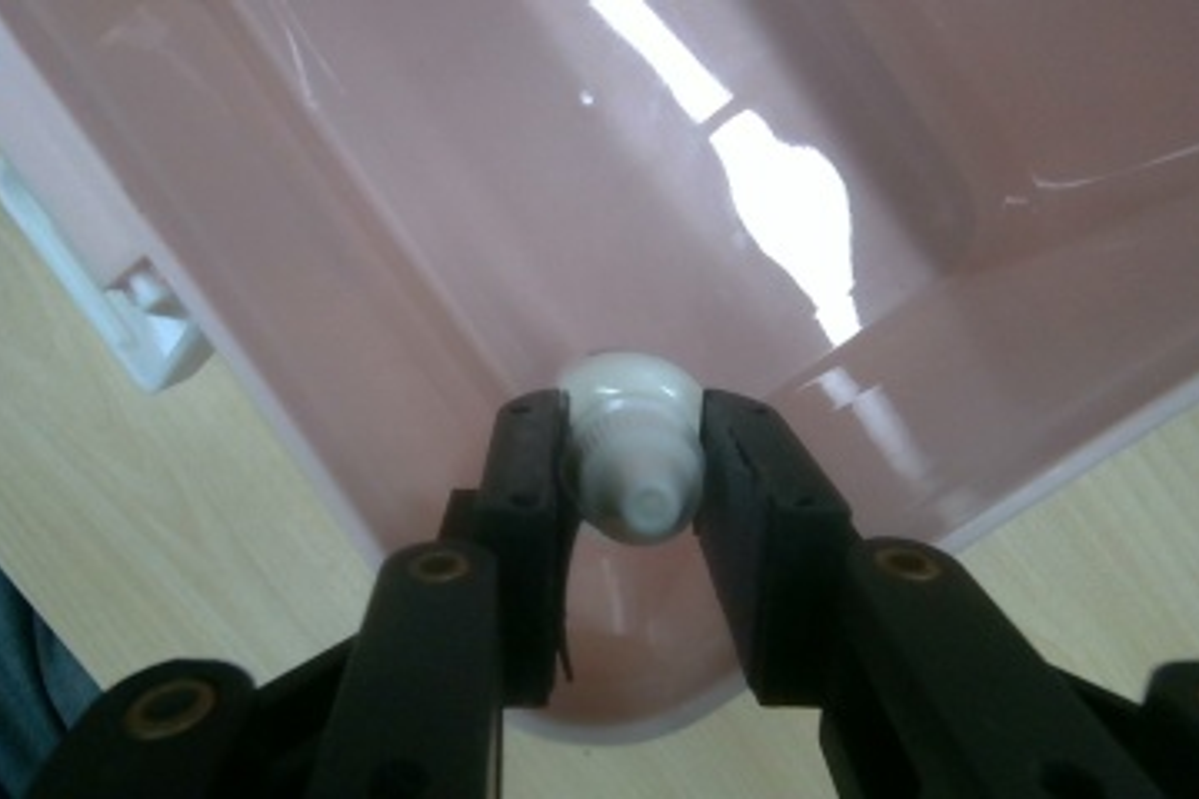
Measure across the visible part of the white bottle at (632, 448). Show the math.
Real size ≈ 1.7 cm
Edge pixels: (574, 451), (700, 445)
Size in pixels = sqrt((700 - 574)^2 + (451 - 445)^2) = 126 px
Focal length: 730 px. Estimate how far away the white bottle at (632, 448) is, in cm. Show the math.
Depth = focal length * real size / size in pixels = 730 * 1.7 / 126 = 9.8 cm
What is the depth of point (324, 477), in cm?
9.5
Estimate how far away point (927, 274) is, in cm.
20.9
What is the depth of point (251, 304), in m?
0.106
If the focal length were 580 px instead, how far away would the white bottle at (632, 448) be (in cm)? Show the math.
Depth = focal length * real size / size in pixels = 580 * 1.7 / 126 = 7.8 cm
